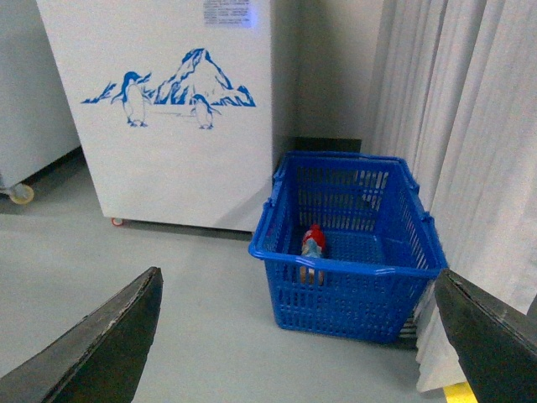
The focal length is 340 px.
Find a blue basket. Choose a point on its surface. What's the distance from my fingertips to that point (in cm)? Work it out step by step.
Where the fingertips would meet: pixel (295, 280), depth ≈ 10.0 cm
Blue basket: pixel (383, 255), depth ≈ 89.3 cm
Forward = object depth − fingertip depth = 89.3 − 10.0 = 79.3 cm
Right of the fingertips ≈ 29.8 cm
Down from the fingertips ≈ 11.1 cm
Distance = √(forward² + right² + down²) = √(79.3² + 29.8² + 11.1²) = 85.4 cm
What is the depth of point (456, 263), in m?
0.547
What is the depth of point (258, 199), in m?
0.869
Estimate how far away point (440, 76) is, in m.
0.597
